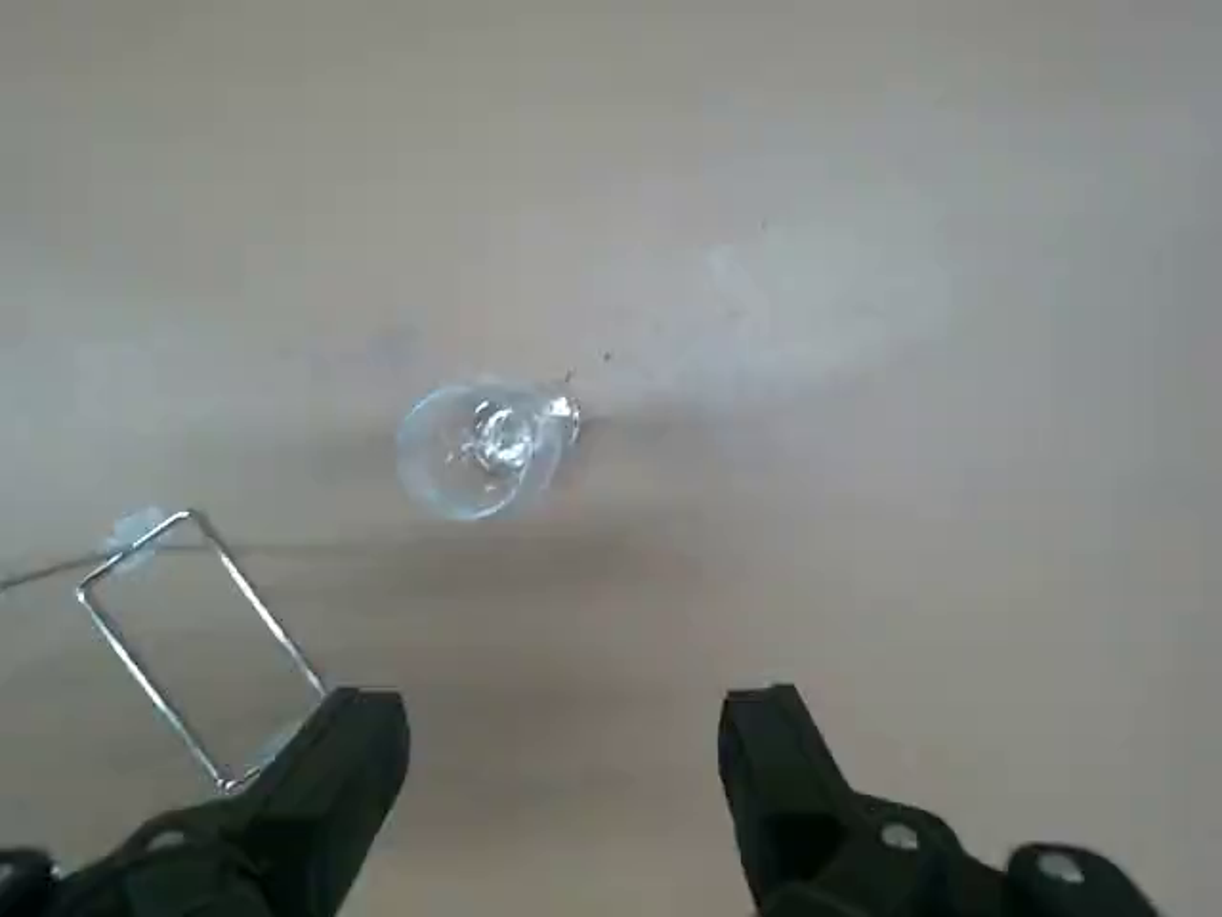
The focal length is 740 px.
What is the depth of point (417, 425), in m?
0.54
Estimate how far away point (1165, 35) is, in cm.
48.4
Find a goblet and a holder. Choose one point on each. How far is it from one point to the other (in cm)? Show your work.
Goblet: pixel (480, 447), depth ≈ 54.3 cm
Holder: pixel (189, 640), depth ≈ 57.2 cm
Gap in the image plane ≈ 27.7 cm
Depth gap = 57.2 − 54.3 = 2.9 cm
Distance = √(gap in the image plane² + depth gap²) = √(27.7² + 2.9²) = 27.9 cm
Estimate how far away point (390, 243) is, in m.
0.53
